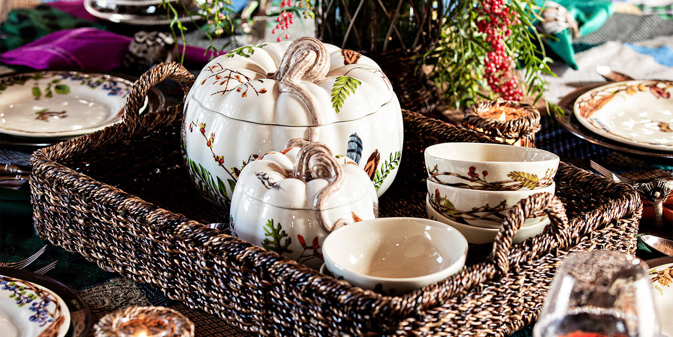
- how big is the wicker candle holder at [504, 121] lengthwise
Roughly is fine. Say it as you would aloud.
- eleven centimetres
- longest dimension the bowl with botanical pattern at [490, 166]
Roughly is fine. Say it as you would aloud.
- fifteen centimetres
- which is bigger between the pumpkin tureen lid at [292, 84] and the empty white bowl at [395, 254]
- the pumpkin tureen lid
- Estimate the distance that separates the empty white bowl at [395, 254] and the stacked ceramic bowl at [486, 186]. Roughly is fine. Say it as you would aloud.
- fourteen centimetres
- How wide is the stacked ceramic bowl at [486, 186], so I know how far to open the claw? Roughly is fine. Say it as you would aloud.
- fourteen centimetres
